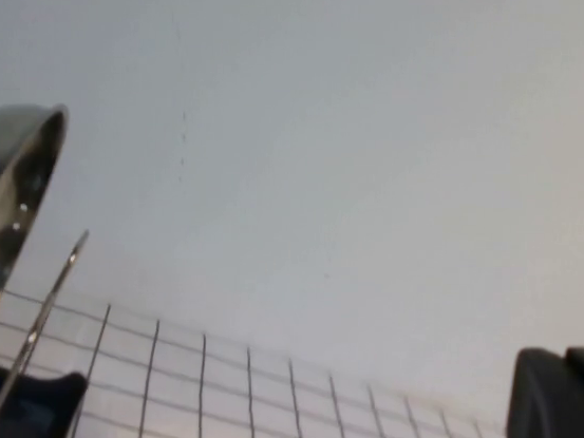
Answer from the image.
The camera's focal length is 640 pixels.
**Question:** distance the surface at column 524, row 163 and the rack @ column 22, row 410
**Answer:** 49.7 centimeters

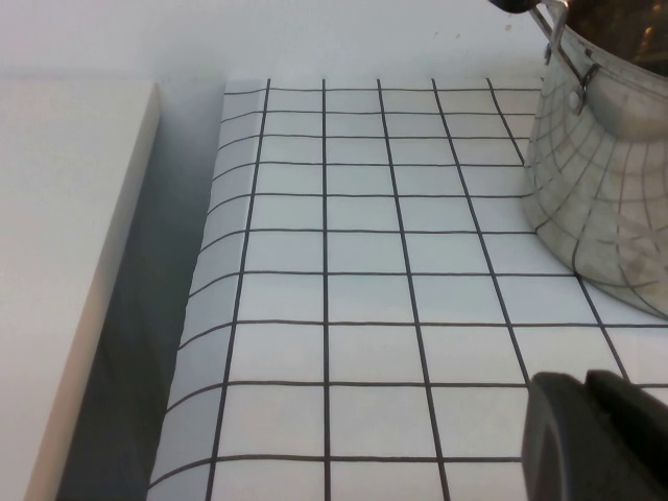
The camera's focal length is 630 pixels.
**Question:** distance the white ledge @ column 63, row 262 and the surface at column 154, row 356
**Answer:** 39.8 centimeters

